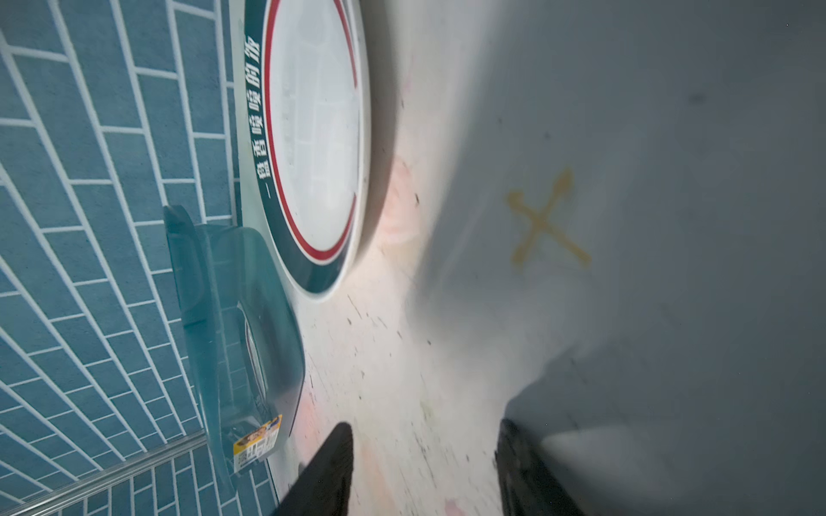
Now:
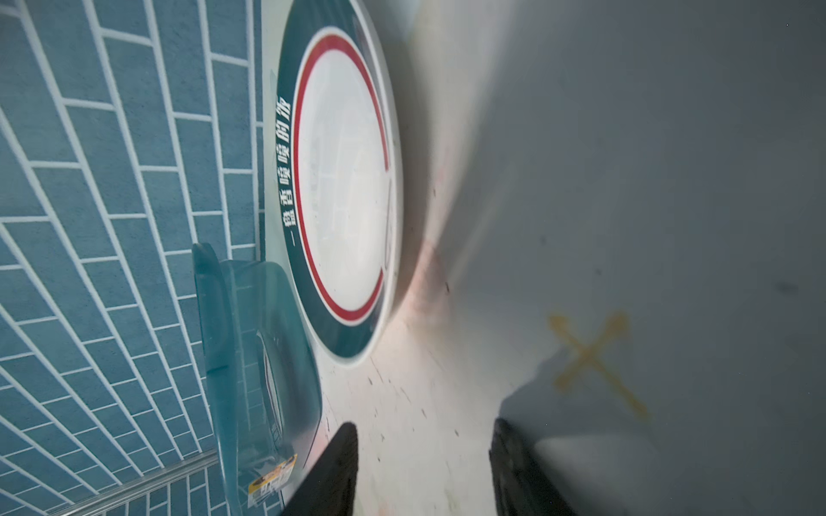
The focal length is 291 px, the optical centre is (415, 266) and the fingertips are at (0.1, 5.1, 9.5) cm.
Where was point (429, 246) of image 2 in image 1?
[399, 161]
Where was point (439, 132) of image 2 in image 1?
[405, 39]
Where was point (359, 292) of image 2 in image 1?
[333, 230]
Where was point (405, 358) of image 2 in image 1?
[380, 286]
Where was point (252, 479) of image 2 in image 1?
[236, 440]
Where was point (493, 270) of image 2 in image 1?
[458, 167]
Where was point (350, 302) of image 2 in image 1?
[325, 242]
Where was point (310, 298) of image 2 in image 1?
[286, 245]
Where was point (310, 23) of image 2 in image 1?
out of view
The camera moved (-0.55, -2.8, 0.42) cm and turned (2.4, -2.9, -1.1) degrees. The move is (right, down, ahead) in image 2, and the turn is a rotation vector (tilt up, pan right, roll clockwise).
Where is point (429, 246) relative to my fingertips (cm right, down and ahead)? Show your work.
Match in image 1: (399, 161)
Lens distortion: small
Without the rotation = (399, 161) rotated by (-2.4, 2.9, 1.1) degrees = (416, 175)
Disparity in y = 175 - 246 = -71 px
Pixels from centre = 175 - 266 = -91 px
Depth = (focal length * move down - pixels from centre * move ahead) / disparity = (291 * (-2.8) - (-91) * 0.42) / (-71) = (-814.8 - (-38.22)) / (-71) = -776.58 / (-71) = 10.9 cm
Right of the camera = (x - centre x) * depth / focal length = (429 - 415) * 10.9 / 291 = 0.5 cm
Down from the camera = (y - centre y) * depth / focal length = (246 - 266) * 10.9 / 291 = -0.7 cm
Offset = (right, down, depth) - fingertips = (0.5, -0.7, 10.9) - (0.1, 5.1, 9.5) = (0.4, -5.8, 1.4) cm
Would closing now pinch that exact spot? no
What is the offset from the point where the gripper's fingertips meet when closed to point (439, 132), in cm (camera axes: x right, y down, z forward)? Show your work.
Match in image 1: (405, 39)
Lens distortion: small
Without the rotation = (405, 39) rotated by (-2.4, 2.9, 1.1) degrees = (424, 58)
Disparity in y = 58 - 132 = -74 px
Pixels from centre = 58 - 266 = -208 px
Depth = (focal length * move down - pixels from centre * move ahead) / disparity = (291 * (-2.8) - (-208) * 0.42) / (-74) = (-814.8 - (-87.36)) / (-74) = -727.44 / (-74) = 9.8 cm
Right of the camera ≈ 0.8 cm
Down from the camera ≈ -4.3 cm
Offset = (right, down, depth) - fingertips = (0.8, -4.3, 9.8) - (0.1, 5.1, 9.5) = (0.7, -9.4, 0.3) cm
Would closing now pinch that exact spot? no
